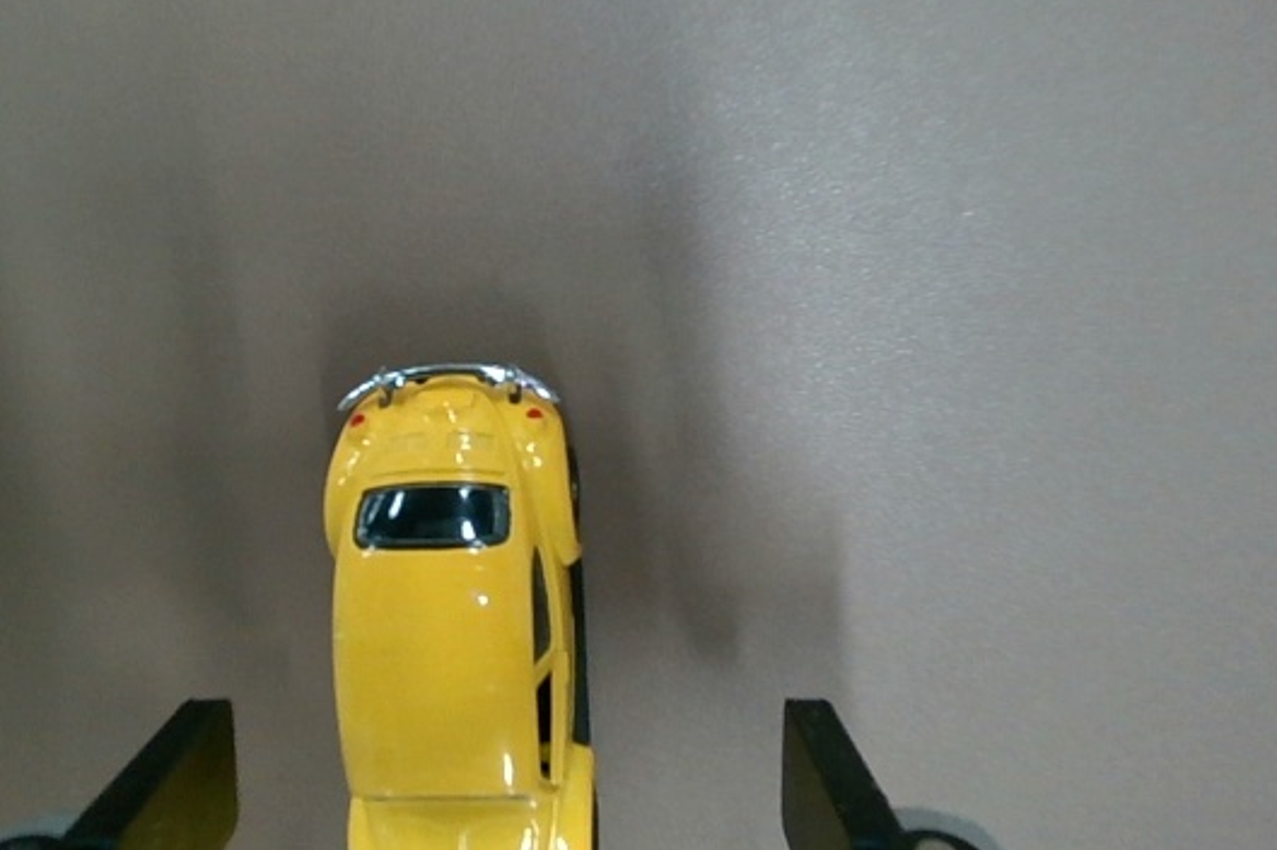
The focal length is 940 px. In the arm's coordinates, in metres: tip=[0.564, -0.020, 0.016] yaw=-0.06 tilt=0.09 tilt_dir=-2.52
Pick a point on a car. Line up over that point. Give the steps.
Car: at (452, 645)
Spot straight below the gripper: (511, 719)
Offset right in the picture ~ -0.009 m
Offset up in the picture ~ 0.016 m
Picture right, in the arm's axes = (cos(yaw), sin(yaw)) = (cos(-0.06), sin(-0.06)) = (0.998, -0.060)
Picture up, in the arm's axes = (-sin(yaw), cos(yaw)) = (0.060, 0.998)
Move = offset right * picture right + offset up * picture up = -0.009 * (0.998, -0.060) + 0.016 * (0.060, 0.998) = (-0.008, 0.017) m
New position = tip + move = (0.564, -0.020) + (-0.008, 0.017) = (0.556, -0.003) m
Distance to move = sqrt((-0.008)**2 + 0.017**2) = 0.019 m
Already lined up (within 0.02 m)? 0.019 < 0.02, so yes
